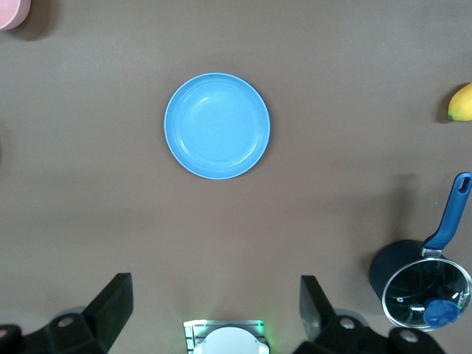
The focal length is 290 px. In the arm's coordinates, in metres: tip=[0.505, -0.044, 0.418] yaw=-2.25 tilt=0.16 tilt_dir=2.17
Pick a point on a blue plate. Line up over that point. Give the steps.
Blue plate: at (217, 123)
Going straight down, the gripper lands at: (239, 153)
Error right in the picture ≈ -0.042 m
Error up in the picture ≈ 0.059 m
Picture right, in the arm's axes = (cos(yaw), sin(yaw)) = (cos(-2.25), sin(-2.25)) = (-0.628, -0.778)
Picture up, in the arm's axes = (-sin(yaw), cos(yaw)) = (0.778, -0.628)
Move = error right × picture right + error up × picture up = -0.042 × (-0.628, -0.778) + 0.059 × (0.778, -0.628) = (0.072, -0.004) m
Target = tip + move = (0.505, -0.044) + (0.072, -0.004) = (0.577, -0.048) m
Length of the move = √(0.072² + (-0.004)²) = 0.072 m
Already lined up (within 0.02 m)? 0.072 ≥ 0.02, so no
